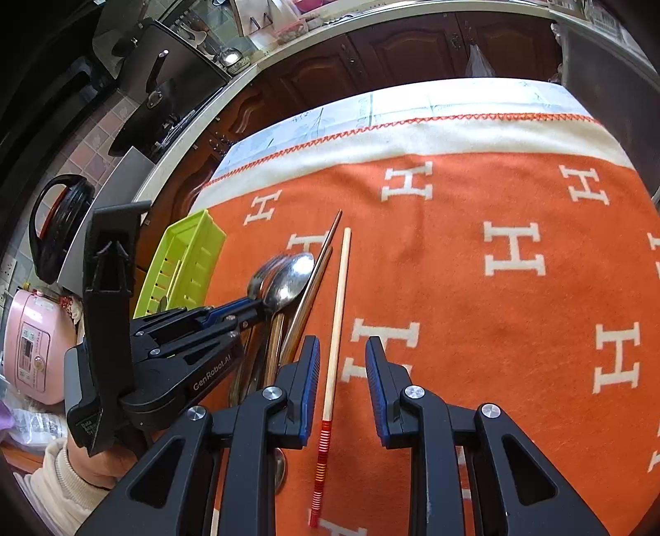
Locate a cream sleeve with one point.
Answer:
[53,491]

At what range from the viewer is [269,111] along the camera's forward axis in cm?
74.0

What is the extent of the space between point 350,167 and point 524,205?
0.174 meters

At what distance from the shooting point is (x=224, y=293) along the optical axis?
0.828ft

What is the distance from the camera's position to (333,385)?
6.34 inches

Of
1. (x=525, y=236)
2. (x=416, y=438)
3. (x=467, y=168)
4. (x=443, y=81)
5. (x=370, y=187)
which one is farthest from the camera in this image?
(x=443, y=81)

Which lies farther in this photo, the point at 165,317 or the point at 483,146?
the point at 483,146

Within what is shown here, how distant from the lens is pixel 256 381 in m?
0.184

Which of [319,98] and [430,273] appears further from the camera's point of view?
[319,98]

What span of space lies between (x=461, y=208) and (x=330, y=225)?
11.5 centimetres

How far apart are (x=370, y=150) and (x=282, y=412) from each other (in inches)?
10.27

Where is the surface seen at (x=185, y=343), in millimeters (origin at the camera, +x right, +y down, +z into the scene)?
(-95, 36, 131)

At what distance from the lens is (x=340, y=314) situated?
18.1 centimetres

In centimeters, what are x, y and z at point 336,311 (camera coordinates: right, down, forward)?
(-0.3, 2.0, 18.3)

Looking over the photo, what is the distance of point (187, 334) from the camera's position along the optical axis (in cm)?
16.9

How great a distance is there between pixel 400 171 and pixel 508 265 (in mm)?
131

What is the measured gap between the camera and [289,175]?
29.2cm

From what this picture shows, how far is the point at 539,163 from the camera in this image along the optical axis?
15.7 cm
